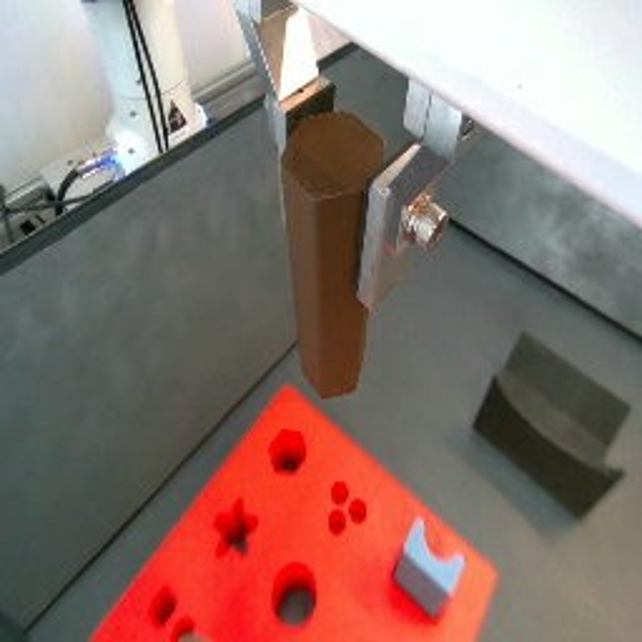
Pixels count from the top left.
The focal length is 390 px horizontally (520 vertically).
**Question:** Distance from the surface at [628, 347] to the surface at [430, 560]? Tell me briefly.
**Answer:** Close to 39.5 cm.

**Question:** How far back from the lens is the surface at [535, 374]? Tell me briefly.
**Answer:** Somewhere near 45.3 cm.

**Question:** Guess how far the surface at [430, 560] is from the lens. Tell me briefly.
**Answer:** 27.6 cm, roughly.

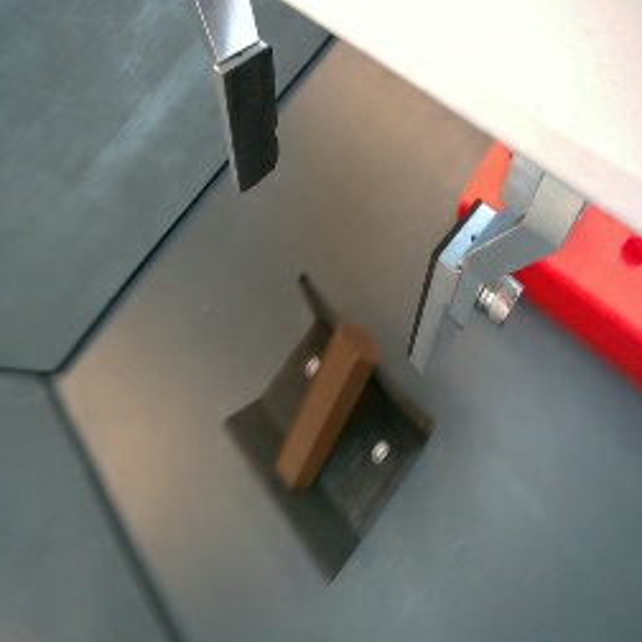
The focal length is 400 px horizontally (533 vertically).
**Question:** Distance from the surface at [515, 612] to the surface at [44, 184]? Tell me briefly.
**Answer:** Close to 47.0 cm.

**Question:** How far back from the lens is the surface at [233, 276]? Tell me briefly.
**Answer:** Somewhere near 38.2 cm.

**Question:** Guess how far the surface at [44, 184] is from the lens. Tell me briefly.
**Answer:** 36.0 cm, roughly.

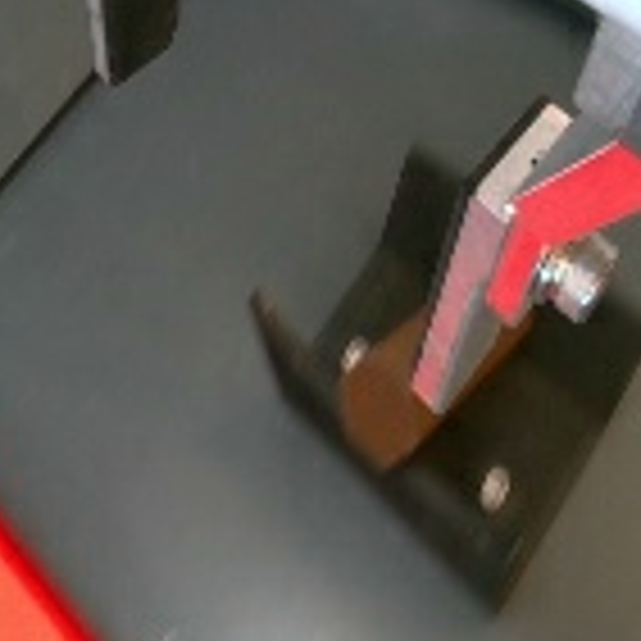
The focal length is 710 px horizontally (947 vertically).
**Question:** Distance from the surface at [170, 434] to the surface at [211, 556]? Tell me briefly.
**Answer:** Close to 5.2 cm.

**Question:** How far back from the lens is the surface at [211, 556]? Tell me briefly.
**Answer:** Somewhere near 32.3 cm.

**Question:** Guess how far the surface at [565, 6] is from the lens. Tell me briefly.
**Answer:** 41.0 cm, roughly.

